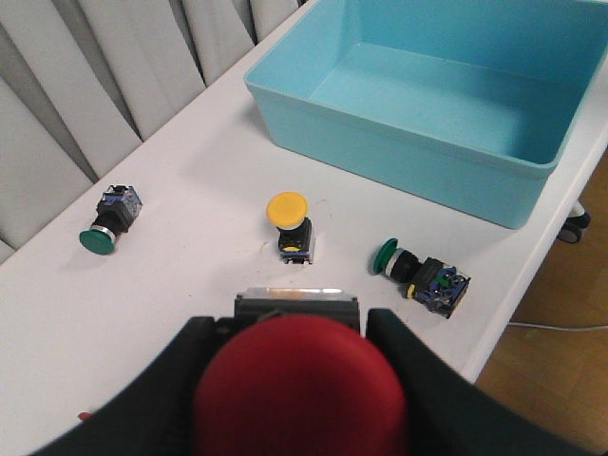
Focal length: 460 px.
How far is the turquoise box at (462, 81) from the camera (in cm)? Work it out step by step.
Actual span ≈ 32.0 cm
Edge pixels: (297, 23), (573, 121)
Span in pixels = √((573 - 297)² + (121 - 23)²) = 293 px
Distance from the camera = focal length × actual span / span in pixels = 460 × 32.0 / 293 = 50.2 cm
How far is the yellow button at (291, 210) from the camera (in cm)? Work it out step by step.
Actual span ≈ 3.6 cm
Edge pixels: (266, 210), (306, 210)
Span in pixels = 306 - 266 = 40 px
Distance from the camera = focal length × actual span / span in pixels = 460 × 3.6 / 40 = 41.4 cm
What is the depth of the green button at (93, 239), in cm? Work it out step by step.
Actual span ≈ 3.6 cm
Edge pixels: (80, 233), (113, 249)
Span in pixels = √((113 - 80)² + (249 - 233)²) = 37 px
Distance from the camera = focal length × actual span / span in pixels = 460 × 3.6 / 37 = 44.8 cm
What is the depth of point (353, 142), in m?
0.464
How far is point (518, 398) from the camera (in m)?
1.038
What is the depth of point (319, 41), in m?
0.579
